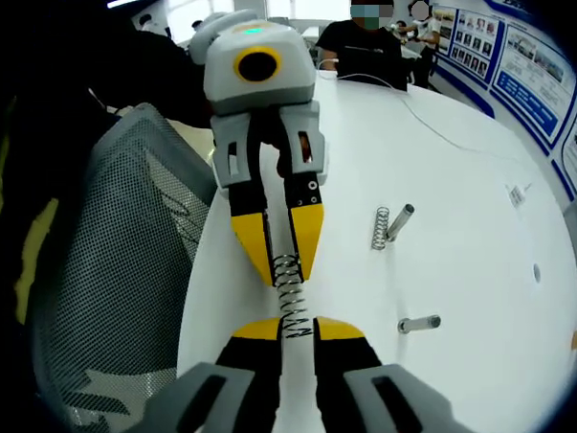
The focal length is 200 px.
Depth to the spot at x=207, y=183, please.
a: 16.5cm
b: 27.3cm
b
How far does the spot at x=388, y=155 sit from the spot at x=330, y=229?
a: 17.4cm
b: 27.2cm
a
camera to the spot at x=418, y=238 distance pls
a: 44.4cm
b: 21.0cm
b
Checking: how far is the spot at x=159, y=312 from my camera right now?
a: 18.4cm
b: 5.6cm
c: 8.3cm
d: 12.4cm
a
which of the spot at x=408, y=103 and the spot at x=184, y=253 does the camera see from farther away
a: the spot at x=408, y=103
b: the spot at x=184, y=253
a
